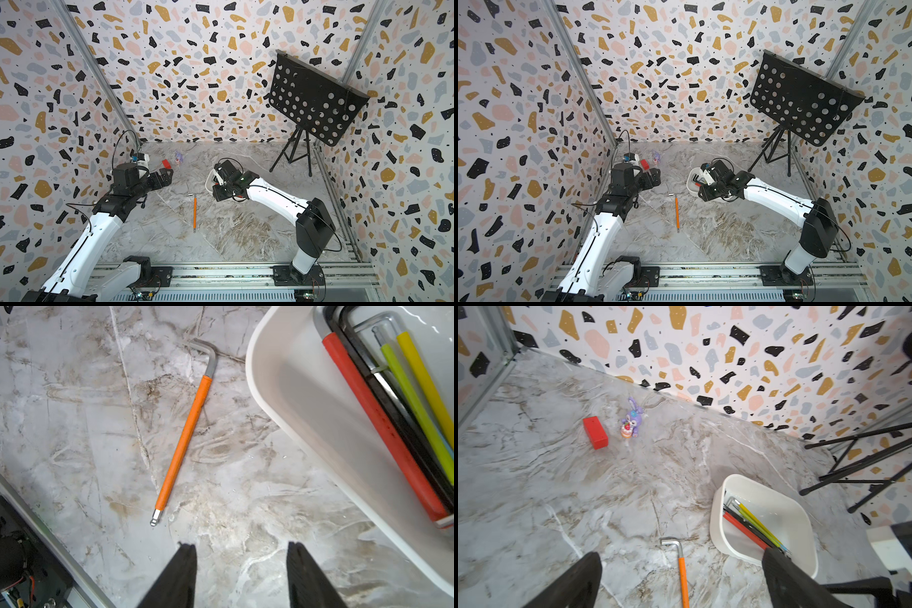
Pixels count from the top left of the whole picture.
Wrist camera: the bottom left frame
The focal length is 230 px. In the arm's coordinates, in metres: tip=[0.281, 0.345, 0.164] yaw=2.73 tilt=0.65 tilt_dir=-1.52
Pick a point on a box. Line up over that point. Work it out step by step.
Box: pixel (260, 382)
Going straight down, the gripper lands at: (290, 495)
Offset right in the image: about -0.015 m
Offset up in the image: about 0.095 m
Image right, in the arm's axes = (cos(yaw), sin(yaw)) = (cos(2.73), sin(2.73)) = (-0.916, 0.400)
Image up, in the arm's axes = (-sin(yaw), cos(yaw)) = (-0.400, -0.916)
Move = offset right * image right + offset up * image up = -0.015 * (-0.916, 0.400) + 0.095 * (-0.400, -0.916) = (-0.024, -0.093) m
Goal = tip + move = (0.281, 0.345) + (-0.024, -0.093) = (0.257, 0.252) m
Length of the move = sqrt((-0.024)^2 + (-0.093)^2) = 0.096 m
Lined up already (within 0.02 m)? 0.096 >= 0.02, so no
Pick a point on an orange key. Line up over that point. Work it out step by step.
Orange key: pixel (184, 438)
Going straight down, the gripper lands at: (290, 495)
Offset right in the image: about -0.118 m
Offset up in the image: about 0.054 m
Image right, in the arm's axes = (cos(yaw), sin(yaw)) = (cos(2.73), sin(2.73)) = (-0.916, 0.400)
Image up, in the arm's axes = (-sin(yaw), cos(yaw)) = (-0.400, -0.916)
Move = offset right * image right + offset up * image up = -0.118 * (-0.916, 0.400) + 0.054 * (-0.400, -0.916) = (0.086, -0.097) m
Goal = tip + move = (0.281, 0.345) + (0.086, -0.097) = (0.367, 0.248) m
Length of the move = sqrt(0.086^2 + (-0.097)^2) = 0.130 m
Lined up already (within 0.02 m)? 0.130 >= 0.02, so no
